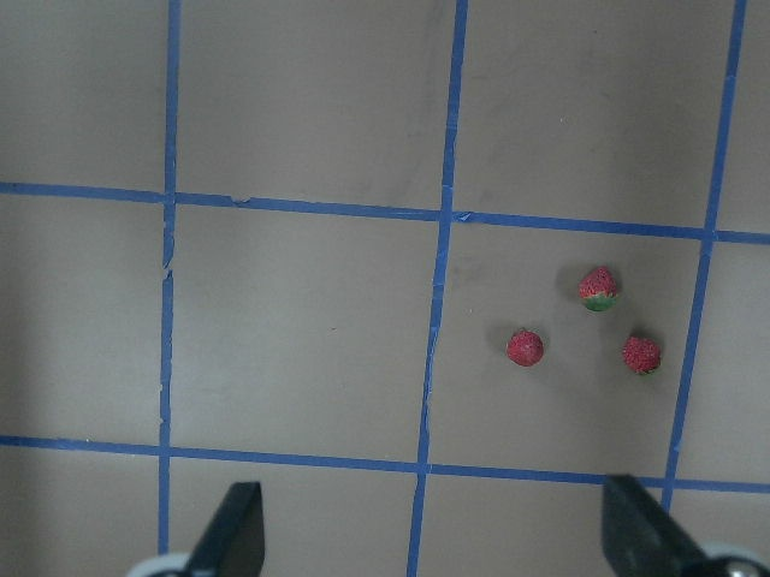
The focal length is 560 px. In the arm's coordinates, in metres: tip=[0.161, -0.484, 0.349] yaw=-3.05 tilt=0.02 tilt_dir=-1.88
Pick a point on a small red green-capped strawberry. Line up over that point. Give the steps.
Small red green-capped strawberry: pixel (597, 287)
Spot straight below the gripper: (400, 322)
Error right in the picture ≈ 0.168 m
Error up in the picture ≈ 0.031 m
Picture right, in the arm's axes = (cos(yaw), sin(yaw)) = (cos(-3.05), sin(-3.05)) = (-0.996, -0.091)
Picture up, in the arm's axes = (-sin(yaw), cos(yaw)) = (0.091, -0.996)
Move = error right × picture right + error up × picture up = 0.168 × (-0.996, -0.091) + 0.031 × (0.091, -0.996) = (-0.165, -0.046) m
Goal = tip + move = (0.161, -0.484) + (-0.165, -0.046) = (-0.004, -0.530) m
Distance to move = √((-0.165)² + (-0.046)²) = 0.171 m
Lined up to begin with (within 0.02 m)? 0.171 ≥ 0.02, so no
